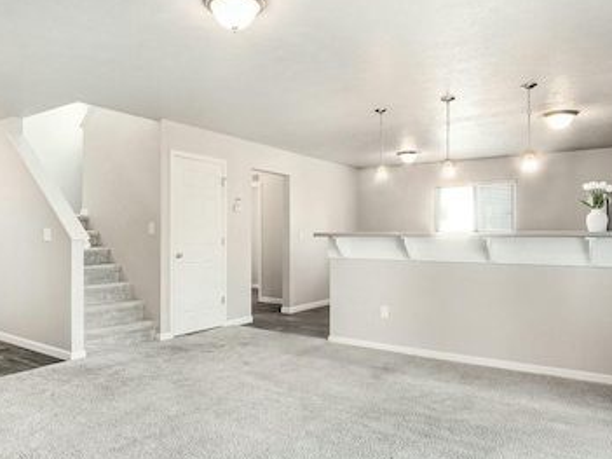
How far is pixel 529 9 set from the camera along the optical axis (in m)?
2.97

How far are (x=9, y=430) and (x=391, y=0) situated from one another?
129 inches

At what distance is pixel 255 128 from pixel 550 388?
3.93m

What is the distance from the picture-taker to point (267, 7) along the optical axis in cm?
284

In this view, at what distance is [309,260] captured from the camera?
8.12 meters

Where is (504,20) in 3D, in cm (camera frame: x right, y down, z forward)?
(116, -123, 311)

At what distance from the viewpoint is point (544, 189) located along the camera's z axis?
8.09 metres

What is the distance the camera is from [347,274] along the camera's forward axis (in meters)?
5.41

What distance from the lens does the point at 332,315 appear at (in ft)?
18.0

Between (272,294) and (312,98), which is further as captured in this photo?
(272,294)

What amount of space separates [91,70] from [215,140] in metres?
2.33

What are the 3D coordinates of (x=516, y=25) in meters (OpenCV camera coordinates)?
(1.26, -1.23, 3.19)

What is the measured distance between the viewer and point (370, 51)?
3.56 metres

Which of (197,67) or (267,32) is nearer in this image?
(267,32)

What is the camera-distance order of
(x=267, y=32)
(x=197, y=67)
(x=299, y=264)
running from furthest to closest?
1. (x=299, y=264)
2. (x=197, y=67)
3. (x=267, y=32)

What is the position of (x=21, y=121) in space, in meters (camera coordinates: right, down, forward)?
(-3.08, -1.17, 5.26)

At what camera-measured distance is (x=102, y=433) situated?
2.83 metres

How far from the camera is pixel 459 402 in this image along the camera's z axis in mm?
3557

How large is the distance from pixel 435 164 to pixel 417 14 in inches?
238

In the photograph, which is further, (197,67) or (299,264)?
(299,264)

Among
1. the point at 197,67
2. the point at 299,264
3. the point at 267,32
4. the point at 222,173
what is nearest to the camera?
the point at 267,32

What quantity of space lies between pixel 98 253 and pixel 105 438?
357 centimetres

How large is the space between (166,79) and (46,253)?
2.13 m
